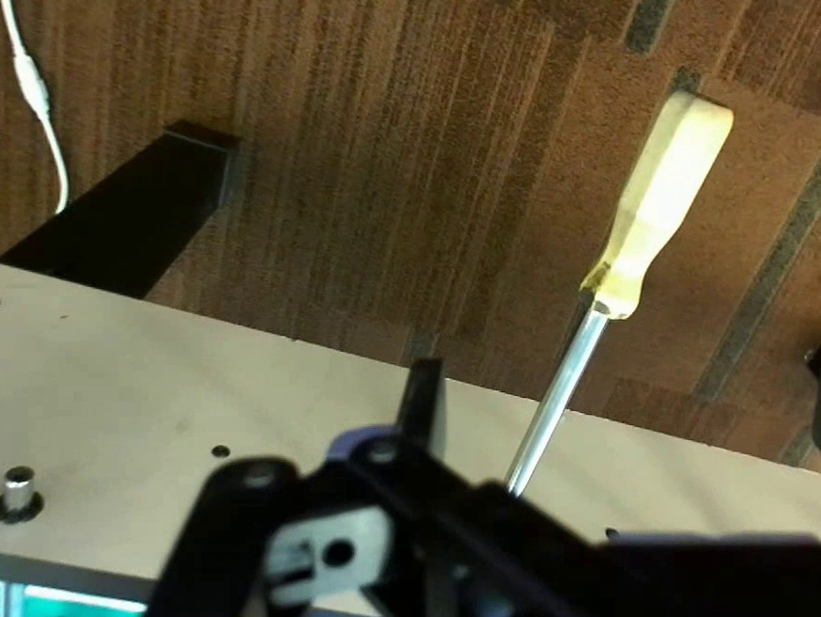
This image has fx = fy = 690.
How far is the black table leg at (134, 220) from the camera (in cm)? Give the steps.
Actual span: about 13.9 cm
Edge pixels: (103, 179), (169, 267)
Span in pixels = sqrt((169 - 103)^2 + (267 - 179)^2) = 110 px
Distance = focal length * actual span / span in pixels = 690 * 13.9 / 110 = 87.2 cm
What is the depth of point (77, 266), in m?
0.725
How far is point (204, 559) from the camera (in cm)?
9.0
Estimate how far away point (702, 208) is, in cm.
127.1
